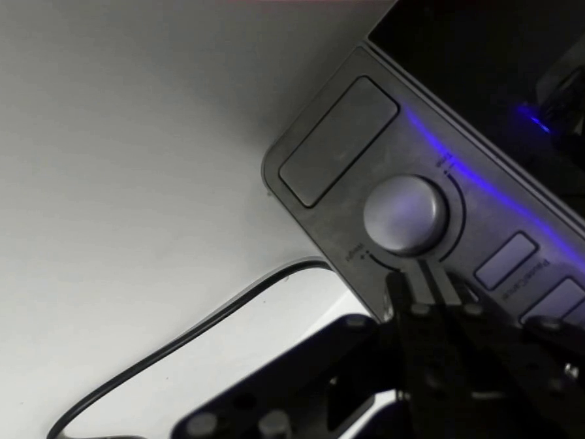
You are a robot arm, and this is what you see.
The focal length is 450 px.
<question>If y increases upward from the bottom of the image, is the y of the large rectangular button near (340,141) minus the y of the knob positive or negative?
[A] negative
[B] positive</question>
<answer>B</answer>
<question>Suppose the lettering is moved to where the large rectangular button near (340,141) now sits. Which way does it go in the image, right or left?
[A] right
[B] left</question>
<answer>B</answer>
<question>Which edge of the photo, right or left, is the lettering nearer to?
[A] left
[B] right</question>
<answer>B</answer>
<question>Suppose you tipped the photo onto its side so its top edge faced right. Which of the large rectangular button near (340,141) or the lettering would sit nearer the left edge?
[A] the lettering
[B] the large rectangular button</question>
<answer>A</answer>
